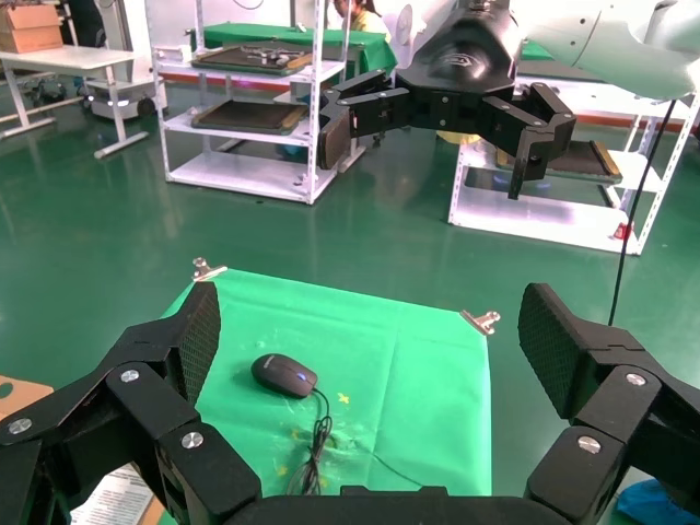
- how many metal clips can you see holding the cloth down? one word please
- two
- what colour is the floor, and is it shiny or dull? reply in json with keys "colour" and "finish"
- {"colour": "green", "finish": "shiny"}
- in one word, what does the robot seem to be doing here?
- grasping
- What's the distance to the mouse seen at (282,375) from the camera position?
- 73.2 centimeters
